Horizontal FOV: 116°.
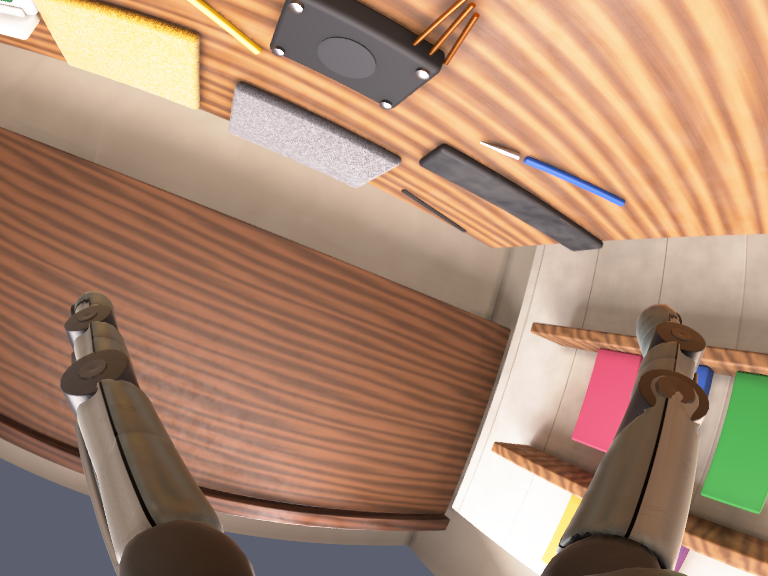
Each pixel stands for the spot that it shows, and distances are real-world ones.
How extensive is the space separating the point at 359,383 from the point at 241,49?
1.24 meters

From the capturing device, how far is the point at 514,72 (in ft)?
1.15

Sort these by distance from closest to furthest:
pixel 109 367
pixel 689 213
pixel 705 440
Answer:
pixel 109 367 < pixel 689 213 < pixel 705 440

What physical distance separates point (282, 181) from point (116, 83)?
962 mm

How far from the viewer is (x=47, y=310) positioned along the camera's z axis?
3.096ft

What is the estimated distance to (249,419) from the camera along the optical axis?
1.27 m

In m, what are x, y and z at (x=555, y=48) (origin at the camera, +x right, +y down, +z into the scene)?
(0.167, -0.233, 0.293)

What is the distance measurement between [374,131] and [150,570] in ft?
2.08

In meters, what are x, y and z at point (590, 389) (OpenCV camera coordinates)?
(0.634, 0.311, 1.022)

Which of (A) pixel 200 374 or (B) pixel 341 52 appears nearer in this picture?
(B) pixel 341 52

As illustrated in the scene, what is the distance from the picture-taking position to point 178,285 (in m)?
1.16

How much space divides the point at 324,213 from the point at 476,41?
1.45m

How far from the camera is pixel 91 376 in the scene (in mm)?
61

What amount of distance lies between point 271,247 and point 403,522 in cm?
132.3

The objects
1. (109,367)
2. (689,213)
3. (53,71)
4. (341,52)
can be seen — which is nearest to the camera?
(109,367)

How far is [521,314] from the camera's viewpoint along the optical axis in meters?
1.59

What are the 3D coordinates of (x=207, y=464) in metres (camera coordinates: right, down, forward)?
(-0.653, 0.653, 1.201)

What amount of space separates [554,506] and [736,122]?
127.3 centimetres

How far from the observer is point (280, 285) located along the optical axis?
1.31 metres

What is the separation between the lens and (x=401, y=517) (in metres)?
1.52

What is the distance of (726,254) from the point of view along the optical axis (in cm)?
83.3

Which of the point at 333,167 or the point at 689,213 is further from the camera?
the point at 333,167

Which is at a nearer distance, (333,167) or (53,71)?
(333,167)
